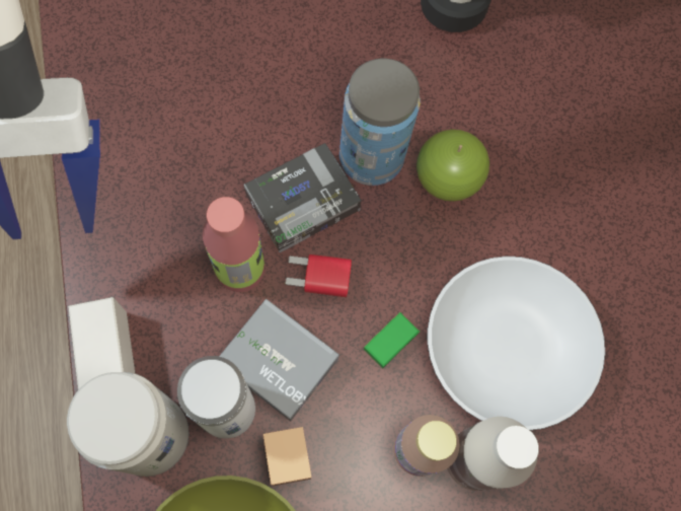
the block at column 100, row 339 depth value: 0.689 m
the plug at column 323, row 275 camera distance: 0.754 m
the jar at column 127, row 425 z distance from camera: 0.577 m
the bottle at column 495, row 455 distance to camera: 0.593 m
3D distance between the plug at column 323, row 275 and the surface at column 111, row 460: 0.273 m
